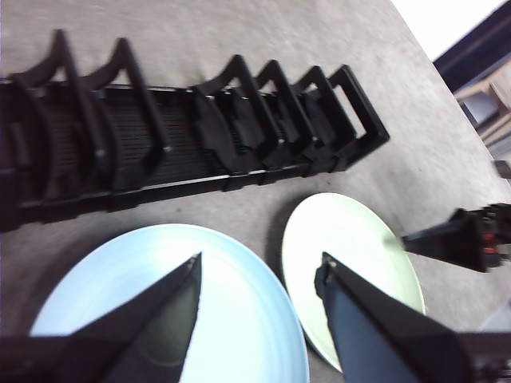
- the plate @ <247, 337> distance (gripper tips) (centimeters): 20
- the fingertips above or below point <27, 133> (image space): below
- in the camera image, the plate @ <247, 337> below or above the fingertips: below
